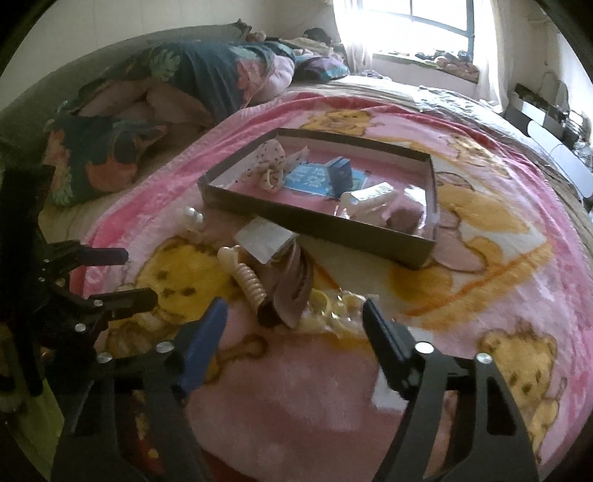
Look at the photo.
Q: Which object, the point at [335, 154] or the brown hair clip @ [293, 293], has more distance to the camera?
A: the point at [335, 154]
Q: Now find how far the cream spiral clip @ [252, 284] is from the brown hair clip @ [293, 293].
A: 1.7 inches
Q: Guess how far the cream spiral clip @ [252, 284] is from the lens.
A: 7.6 inches
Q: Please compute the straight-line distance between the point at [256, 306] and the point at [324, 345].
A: 2.5 inches
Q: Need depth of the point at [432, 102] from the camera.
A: 29.0 inches
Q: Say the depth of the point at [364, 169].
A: 13.6 inches
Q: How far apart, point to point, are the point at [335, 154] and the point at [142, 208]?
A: 14.1 inches
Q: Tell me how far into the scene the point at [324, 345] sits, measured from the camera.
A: 6.4 inches
